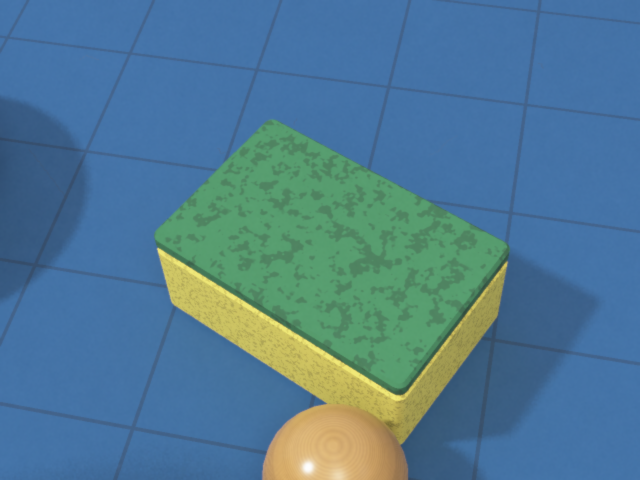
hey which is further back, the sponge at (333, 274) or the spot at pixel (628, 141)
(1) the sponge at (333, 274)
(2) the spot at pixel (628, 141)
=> (2) the spot at pixel (628, 141)
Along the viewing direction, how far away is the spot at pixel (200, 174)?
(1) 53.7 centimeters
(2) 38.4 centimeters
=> (2) 38.4 centimeters
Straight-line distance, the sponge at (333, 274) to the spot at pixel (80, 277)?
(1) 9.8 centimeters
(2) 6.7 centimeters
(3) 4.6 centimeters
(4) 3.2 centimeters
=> (1) 9.8 centimeters
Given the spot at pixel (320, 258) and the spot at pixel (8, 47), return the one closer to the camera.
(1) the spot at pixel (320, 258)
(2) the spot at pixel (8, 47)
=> (1) the spot at pixel (320, 258)
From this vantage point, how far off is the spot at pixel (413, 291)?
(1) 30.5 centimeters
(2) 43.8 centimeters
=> (1) 30.5 centimeters
